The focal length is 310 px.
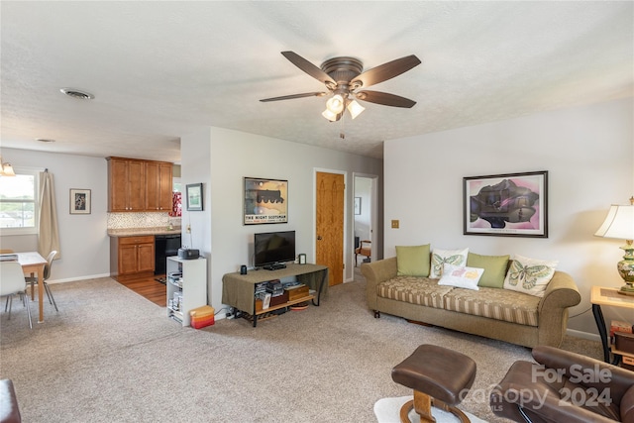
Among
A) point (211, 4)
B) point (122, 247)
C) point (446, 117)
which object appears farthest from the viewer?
point (122, 247)

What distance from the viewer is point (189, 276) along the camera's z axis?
378cm

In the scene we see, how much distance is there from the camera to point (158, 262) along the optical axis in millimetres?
6516

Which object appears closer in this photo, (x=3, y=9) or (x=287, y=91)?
(x=3, y=9)

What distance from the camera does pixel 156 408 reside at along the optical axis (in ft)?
7.20

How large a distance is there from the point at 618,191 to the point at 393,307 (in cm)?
257

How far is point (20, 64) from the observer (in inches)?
86.2

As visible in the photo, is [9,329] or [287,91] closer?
[287,91]

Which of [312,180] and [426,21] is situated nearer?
[426,21]

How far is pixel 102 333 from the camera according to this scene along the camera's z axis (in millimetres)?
3514

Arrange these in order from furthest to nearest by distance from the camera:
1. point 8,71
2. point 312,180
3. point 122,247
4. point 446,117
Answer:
point 122,247 > point 312,180 > point 446,117 > point 8,71

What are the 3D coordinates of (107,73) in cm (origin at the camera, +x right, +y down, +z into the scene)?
(-159, -105, 237)

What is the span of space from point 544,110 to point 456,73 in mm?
1702

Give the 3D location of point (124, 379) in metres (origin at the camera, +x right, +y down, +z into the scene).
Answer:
(-1.58, 1.38, 2.56)

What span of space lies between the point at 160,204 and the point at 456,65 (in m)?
6.45

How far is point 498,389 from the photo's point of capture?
1.64m

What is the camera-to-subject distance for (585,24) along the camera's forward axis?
1751 millimetres

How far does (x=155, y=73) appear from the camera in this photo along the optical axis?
2.37 metres

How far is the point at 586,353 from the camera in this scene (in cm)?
296

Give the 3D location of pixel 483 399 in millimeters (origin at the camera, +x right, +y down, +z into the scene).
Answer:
(1228, 1385, 2295)

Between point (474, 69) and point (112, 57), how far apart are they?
2.56m

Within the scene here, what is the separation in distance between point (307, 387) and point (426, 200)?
2983mm

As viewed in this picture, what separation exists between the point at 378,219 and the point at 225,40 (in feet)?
17.0
